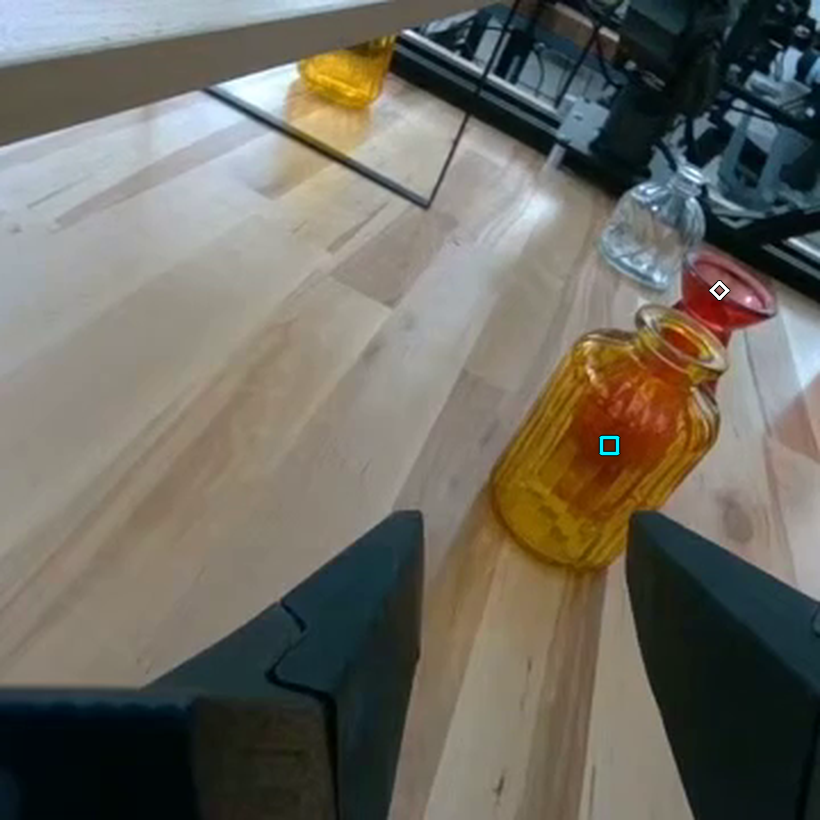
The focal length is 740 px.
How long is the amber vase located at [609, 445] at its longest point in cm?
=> 10.3
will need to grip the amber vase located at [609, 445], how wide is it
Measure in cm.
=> 5.9
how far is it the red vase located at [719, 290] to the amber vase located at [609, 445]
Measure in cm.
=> 8.3
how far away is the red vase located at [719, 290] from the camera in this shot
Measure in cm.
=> 28.5
